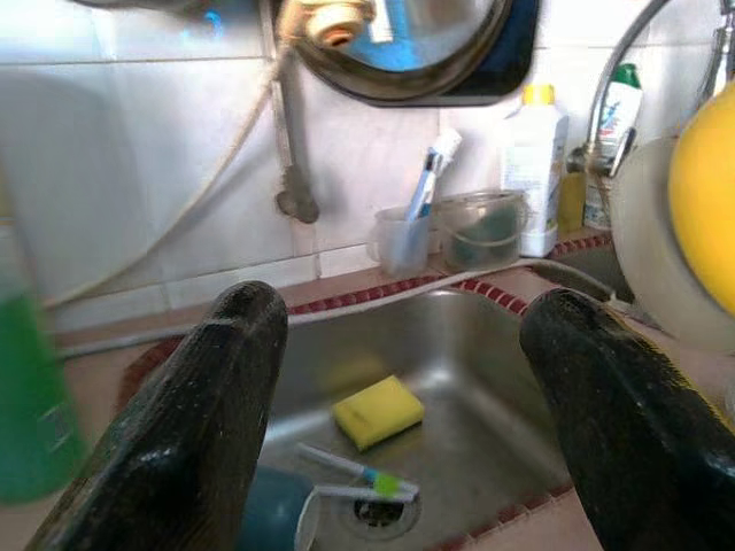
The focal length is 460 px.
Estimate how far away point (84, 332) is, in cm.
50.2
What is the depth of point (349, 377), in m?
0.58
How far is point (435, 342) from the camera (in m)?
0.61
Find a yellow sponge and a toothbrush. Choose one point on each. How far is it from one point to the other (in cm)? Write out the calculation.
Yellow sponge: at (384, 410), depth ≈ 55.9 cm
Toothbrush: at (440, 155), depth ≈ 54.3 cm
Gap in the image plane ≈ 31.2 cm
Depth gap = 55.9 - 54.3 = 1.6 cm
Straight-line distance = sqrt(gap in the image plane^2 + depth gap^2) = sqrt(31.2^2 + 1.6^2) = 31.2 cm
